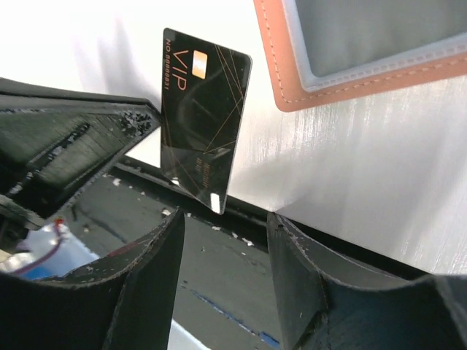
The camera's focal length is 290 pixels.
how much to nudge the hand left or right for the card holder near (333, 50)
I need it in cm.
3.4 cm right
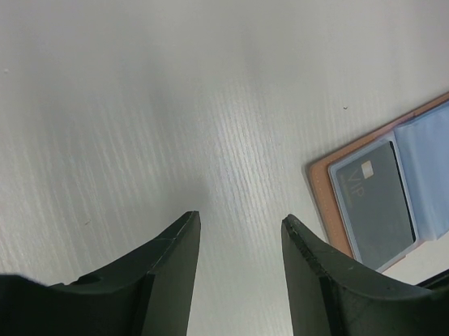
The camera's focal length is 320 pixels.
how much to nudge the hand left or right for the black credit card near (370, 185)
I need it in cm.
9.3 cm right
